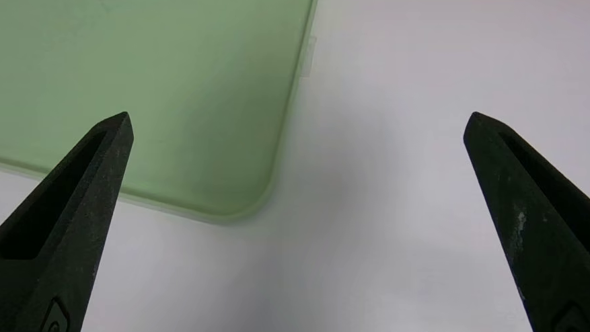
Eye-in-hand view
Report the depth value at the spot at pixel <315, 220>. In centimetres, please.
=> From where the picture was taken, the spot at pixel <315, 220> is about 28.1 centimetres away.
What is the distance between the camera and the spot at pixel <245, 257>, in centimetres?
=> The spot at pixel <245, 257> lies at roughly 28.1 centimetres from the camera.
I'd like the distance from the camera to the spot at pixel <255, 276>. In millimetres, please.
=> From the lens, the spot at pixel <255, 276> is about 278 millimetres away.
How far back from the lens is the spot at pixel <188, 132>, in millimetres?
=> In camera coordinates, the spot at pixel <188, 132> has a depth of 302 millimetres.
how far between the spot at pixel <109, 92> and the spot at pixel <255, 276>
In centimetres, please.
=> The estimated distance from the spot at pixel <255, 276> to the spot at pixel <109, 92> is 17.3 centimetres.
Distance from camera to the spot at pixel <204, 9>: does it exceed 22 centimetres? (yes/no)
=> Yes
